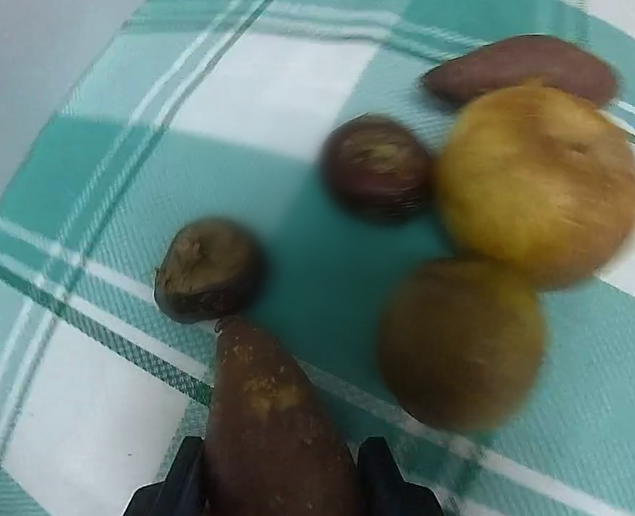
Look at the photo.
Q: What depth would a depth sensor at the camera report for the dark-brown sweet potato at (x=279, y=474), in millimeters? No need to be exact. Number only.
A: 91
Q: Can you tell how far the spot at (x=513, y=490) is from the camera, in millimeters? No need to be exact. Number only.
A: 113
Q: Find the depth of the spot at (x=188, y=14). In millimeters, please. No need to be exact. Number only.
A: 240
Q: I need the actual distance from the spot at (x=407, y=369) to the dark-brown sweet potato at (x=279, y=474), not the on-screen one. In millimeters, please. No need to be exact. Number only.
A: 39
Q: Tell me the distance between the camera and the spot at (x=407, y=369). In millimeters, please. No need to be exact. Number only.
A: 100
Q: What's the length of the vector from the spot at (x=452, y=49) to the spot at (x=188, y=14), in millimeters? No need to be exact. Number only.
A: 162
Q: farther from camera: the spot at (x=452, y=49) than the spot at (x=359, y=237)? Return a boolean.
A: true
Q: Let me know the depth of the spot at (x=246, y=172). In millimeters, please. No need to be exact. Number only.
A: 176
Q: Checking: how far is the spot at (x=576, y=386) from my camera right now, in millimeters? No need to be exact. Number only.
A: 122
